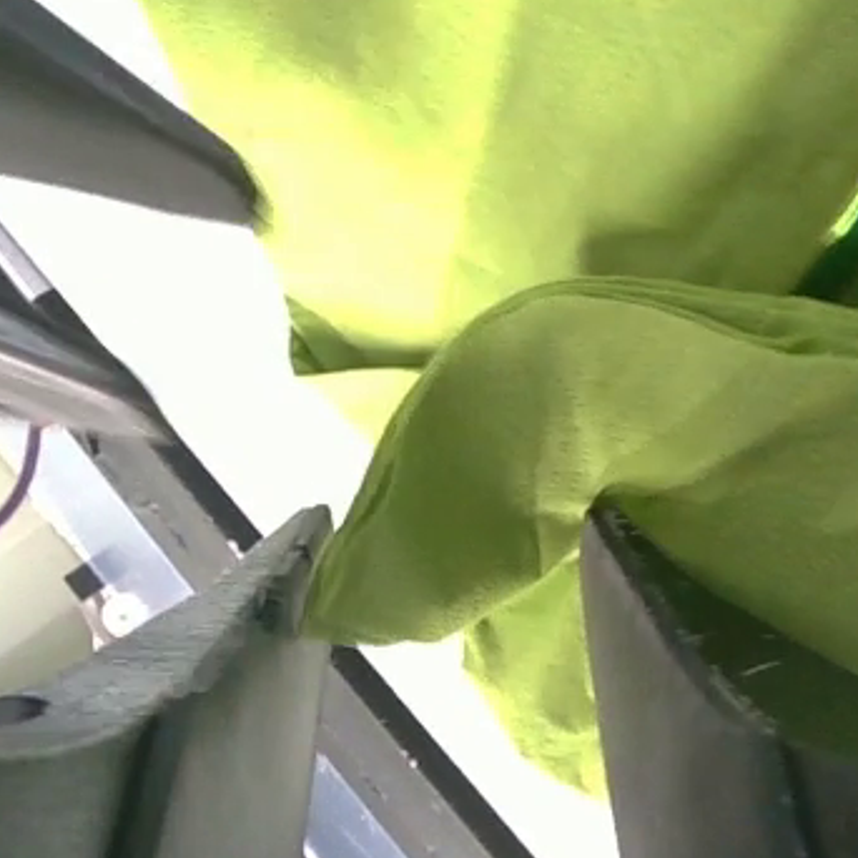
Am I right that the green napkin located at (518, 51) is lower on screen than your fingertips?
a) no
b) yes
a

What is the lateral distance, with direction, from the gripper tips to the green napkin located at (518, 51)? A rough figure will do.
7mm right

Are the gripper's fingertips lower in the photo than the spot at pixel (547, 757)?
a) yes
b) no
b

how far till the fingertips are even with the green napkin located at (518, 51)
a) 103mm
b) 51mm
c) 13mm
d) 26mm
d

